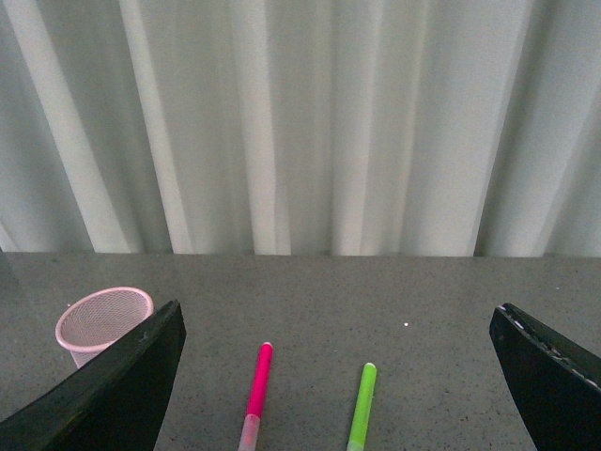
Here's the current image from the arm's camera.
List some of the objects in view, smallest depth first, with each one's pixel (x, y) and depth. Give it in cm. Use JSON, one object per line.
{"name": "green marker", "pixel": [361, 417], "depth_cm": 37.0}
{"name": "pink marker", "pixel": [258, 392], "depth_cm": 39.8}
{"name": "pink mesh basket", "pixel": [92, 324], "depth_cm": 40.5}

